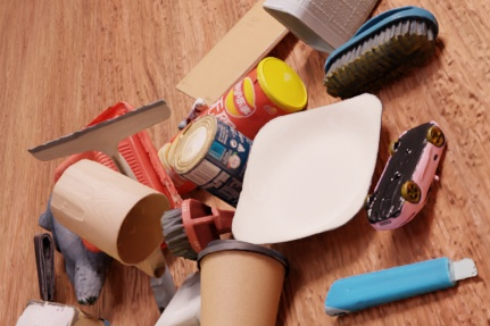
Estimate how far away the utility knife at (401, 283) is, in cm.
89.3
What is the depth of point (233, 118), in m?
1.211
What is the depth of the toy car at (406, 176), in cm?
94.4
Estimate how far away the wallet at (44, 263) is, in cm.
147.0
